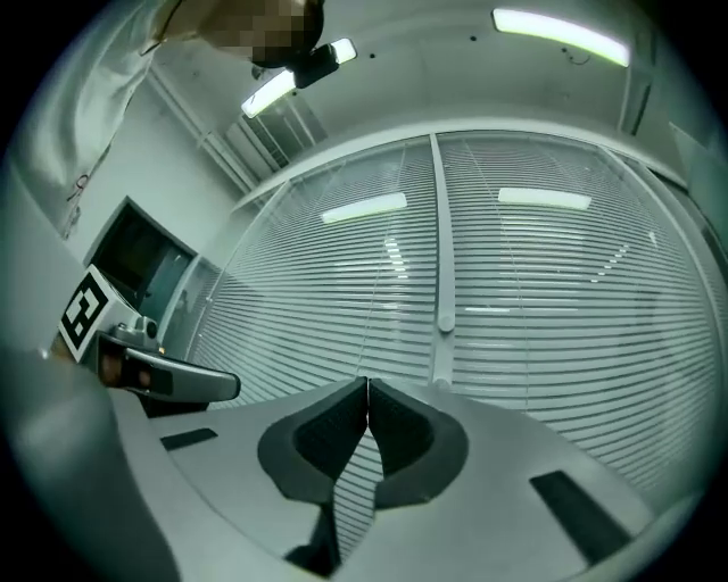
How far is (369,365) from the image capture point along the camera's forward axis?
349mm

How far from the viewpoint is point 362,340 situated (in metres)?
0.38

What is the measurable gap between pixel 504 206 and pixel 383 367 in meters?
0.56

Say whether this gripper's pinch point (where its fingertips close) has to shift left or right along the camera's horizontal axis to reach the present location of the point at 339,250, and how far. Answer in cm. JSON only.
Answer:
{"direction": "left", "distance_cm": 8.2}

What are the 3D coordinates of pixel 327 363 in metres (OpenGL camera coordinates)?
(-0.093, -0.170, -0.385)

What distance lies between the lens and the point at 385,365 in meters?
0.34

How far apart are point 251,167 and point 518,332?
125.60 inches

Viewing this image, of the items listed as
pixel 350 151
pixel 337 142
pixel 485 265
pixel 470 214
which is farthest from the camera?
pixel 337 142

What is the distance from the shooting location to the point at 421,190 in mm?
567

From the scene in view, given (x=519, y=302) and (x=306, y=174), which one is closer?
(x=519, y=302)

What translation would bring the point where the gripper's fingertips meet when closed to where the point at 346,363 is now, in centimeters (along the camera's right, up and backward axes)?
(-3.8, -10.8, -26.3)

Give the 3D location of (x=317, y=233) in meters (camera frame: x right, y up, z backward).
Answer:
(-0.195, 0.235, -0.659)

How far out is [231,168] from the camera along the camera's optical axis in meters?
1.70

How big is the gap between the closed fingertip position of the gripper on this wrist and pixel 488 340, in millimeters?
288

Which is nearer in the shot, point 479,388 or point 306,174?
point 479,388

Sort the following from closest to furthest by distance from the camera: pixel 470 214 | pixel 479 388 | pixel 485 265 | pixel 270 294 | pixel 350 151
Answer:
1. pixel 479 388
2. pixel 485 265
3. pixel 470 214
4. pixel 270 294
5. pixel 350 151

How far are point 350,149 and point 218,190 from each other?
81.89 inches

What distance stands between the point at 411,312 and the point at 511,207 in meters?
0.44

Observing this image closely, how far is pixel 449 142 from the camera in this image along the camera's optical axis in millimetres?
726

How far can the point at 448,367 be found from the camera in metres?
0.26

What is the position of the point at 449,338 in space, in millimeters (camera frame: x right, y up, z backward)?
(150, -84, -286)

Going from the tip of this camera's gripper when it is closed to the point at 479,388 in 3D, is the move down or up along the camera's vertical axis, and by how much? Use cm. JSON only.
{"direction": "down", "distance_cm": 11.3}

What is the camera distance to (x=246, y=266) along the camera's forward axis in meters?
0.79

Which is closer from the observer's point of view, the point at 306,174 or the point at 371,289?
the point at 371,289

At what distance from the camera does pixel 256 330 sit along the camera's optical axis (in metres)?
0.53

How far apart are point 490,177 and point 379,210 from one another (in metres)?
0.44

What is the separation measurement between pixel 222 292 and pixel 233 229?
2.969 feet
